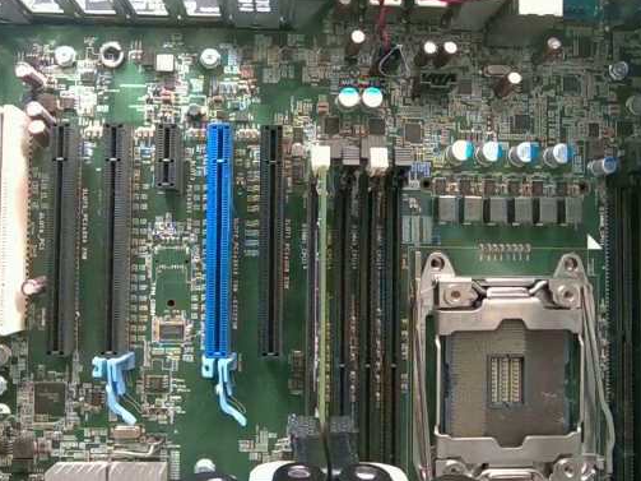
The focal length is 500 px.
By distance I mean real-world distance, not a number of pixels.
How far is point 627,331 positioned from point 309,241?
0.137m

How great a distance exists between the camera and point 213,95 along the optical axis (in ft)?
0.665

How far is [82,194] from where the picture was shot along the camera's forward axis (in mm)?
196

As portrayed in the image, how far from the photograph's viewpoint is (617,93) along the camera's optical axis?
217 mm

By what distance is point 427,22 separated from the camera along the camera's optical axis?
20.8 centimetres

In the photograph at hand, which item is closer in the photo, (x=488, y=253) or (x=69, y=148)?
(x=69, y=148)

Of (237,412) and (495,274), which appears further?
(495,274)

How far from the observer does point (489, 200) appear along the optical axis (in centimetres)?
20.6

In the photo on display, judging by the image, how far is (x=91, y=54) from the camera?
200 mm

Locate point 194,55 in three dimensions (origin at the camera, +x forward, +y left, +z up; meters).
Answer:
(0.203, 0.052, 0.075)

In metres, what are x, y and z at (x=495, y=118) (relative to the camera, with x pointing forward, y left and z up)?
(0.212, -0.072, 0.051)

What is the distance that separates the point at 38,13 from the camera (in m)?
0.190

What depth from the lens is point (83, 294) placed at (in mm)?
195

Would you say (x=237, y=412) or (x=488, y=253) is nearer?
(x=237, y=412)

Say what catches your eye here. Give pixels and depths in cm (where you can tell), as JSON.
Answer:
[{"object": "CPU socket", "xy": [507, 374], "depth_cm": 20.5}, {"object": "ram", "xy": [321, 290]}]

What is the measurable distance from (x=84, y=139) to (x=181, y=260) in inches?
2.47

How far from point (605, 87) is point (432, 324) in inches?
4.92

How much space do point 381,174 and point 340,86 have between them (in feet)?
0.142
